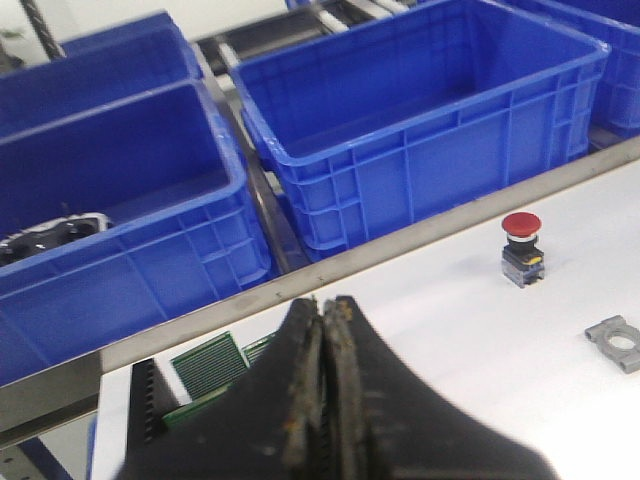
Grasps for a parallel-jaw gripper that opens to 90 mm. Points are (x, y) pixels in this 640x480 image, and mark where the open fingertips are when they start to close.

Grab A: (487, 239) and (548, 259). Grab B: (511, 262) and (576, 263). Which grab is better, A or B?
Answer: A

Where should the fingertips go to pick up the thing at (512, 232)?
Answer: [[491, 245], [552, 246]]

